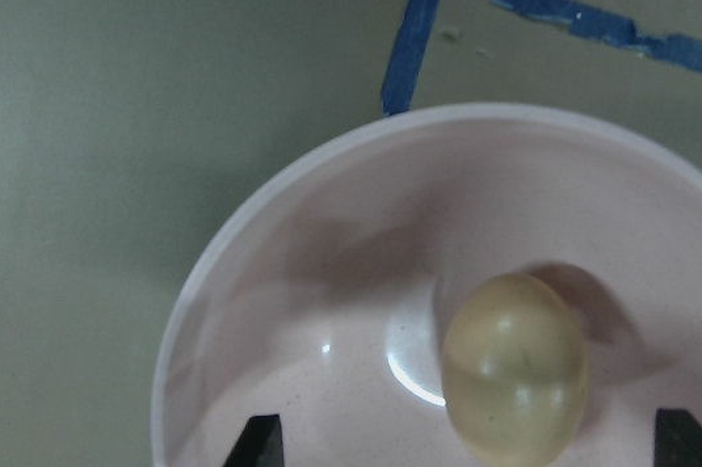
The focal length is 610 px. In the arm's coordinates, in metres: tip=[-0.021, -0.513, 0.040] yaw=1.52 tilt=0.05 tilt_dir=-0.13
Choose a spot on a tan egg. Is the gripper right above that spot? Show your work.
Tan egg: at (513, 367)
Spot straight below the gripper: (462, 415)
Error right in the image ≈ 0.013 m
Error up in the image ≈ 0.015 m
Image right, in the arm's axes = (cos(yaw), sin(yaw)) = (cos(1.52), sin(1.52)) = (0.051, 0.999)
Image up, in the arm's axes = (-sin(yaw), cos(yaw)) = (-0.999, 0.051)
Move = error right × image right + error up × image up = 0.013 × (0.051, 0.999) + 0.015 × (-0.999, 0.051) = (-0.014, 0.014) m
Target = tip + move = (-0.021, -0.513) + (-0.014, 0.014) = (-0.035, -0.499) m
Length of the move = √((-0.014)² + 0.014²) = 0.01980 m
Lined up (within 0.02 m)? 0.01980 < 0.02, so yes
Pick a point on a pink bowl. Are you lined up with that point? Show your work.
Pink bowl: at (255, 287)
Spot straight below the gripper: (462, 415)
Error right in the image ≈ -0.055 m
Error up in the image ≈ 0.037 m
Image right, in the arm's axes = (cos(yaw), sin(yaw)) = (cos(1.52), sin(1.52)) = (0.051, 0.999)
Image up, in the arm's axes = (-sin(yaw), cos(yaw)) = (-0.999, 0.051)
Move = error right × image right + error up × image up = -0.055 × (0.051, 0.999) + 0.037 × (-0.999, 0.051) = (-0.040, -0.053) m
Target = tip + move = (-0.021, -0.513) + (-0.040, -0.053) = (-0.061, -0.566) m
Length of the move = √((-0.040)² + (-0.053)²) = 0.066 m
Lined up (within 0.02 m)? 0.066 ≥ 0.02, so no
